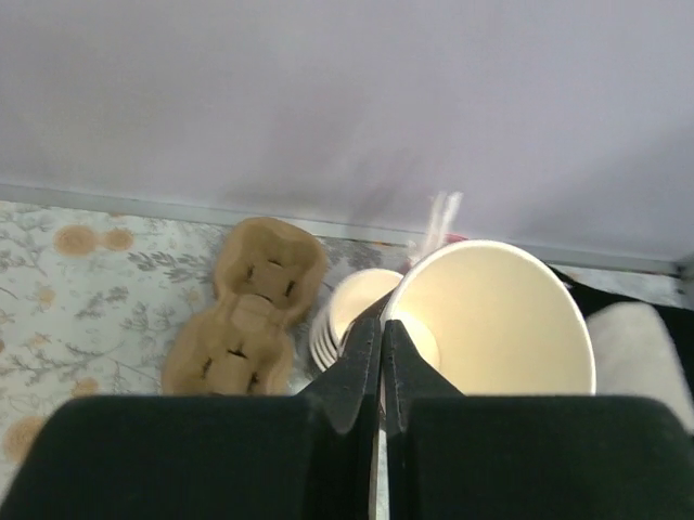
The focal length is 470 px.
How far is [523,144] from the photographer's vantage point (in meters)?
0.489

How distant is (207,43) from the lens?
38.0cm

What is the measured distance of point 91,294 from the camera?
1.683 ft

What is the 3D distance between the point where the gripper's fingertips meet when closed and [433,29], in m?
0.301

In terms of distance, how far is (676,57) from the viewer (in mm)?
384

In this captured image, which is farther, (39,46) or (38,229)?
(38,229)

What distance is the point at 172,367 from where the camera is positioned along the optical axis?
0.423m

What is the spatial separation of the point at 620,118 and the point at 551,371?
1.273 feet

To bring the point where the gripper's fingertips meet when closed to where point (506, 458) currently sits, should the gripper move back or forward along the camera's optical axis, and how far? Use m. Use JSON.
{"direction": "back", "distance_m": 0.118}

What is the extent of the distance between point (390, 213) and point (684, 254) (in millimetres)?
540

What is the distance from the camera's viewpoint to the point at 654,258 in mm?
751

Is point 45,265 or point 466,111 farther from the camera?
point 45,265

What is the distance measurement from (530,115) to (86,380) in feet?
1.669

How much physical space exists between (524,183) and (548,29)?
0.727 feet

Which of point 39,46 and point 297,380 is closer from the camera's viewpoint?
point 39,46

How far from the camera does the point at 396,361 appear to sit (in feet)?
0.337

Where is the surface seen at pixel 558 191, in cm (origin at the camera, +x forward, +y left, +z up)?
(56.9, -27.0, 8.8)

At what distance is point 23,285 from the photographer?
501 millimetres

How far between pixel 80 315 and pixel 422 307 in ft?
1.393

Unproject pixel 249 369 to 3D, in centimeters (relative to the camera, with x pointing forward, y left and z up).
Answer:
(47.5, 9.5, -11.0)

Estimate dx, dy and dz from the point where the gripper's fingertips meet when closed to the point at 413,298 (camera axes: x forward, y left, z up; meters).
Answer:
(0.057, -0.017, 0.003)

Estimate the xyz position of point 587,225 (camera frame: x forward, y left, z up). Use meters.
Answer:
(0.651, -0.352, 0.050)

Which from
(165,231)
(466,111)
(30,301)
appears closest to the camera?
(466,111)

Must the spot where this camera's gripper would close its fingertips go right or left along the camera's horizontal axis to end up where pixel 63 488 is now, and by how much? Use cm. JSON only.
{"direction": "left", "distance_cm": 3.1}

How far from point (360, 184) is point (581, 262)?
398 mm

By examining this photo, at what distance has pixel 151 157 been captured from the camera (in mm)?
507

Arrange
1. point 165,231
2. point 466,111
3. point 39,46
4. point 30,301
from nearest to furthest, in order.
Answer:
point 39,46 < point 466,111 < point 30,301 < point 165,231
